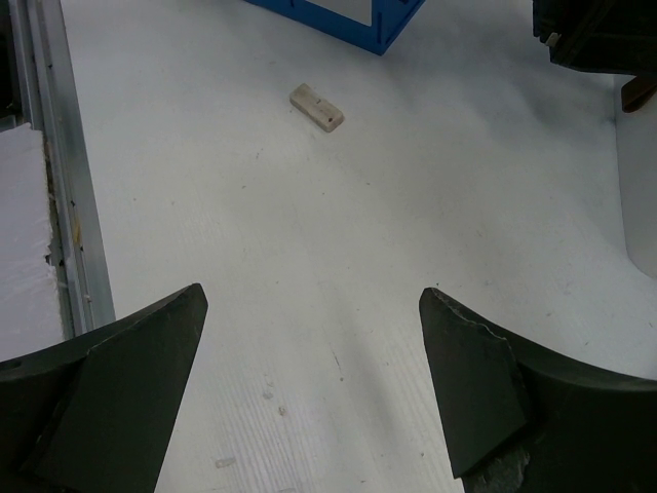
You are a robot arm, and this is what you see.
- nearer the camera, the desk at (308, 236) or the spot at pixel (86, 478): The spot at pixel (86, 478).
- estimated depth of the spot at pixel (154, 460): 109 millimeters.
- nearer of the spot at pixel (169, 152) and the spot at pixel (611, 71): The spot at pixel (611, 71).
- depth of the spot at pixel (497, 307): 298 millimeters.
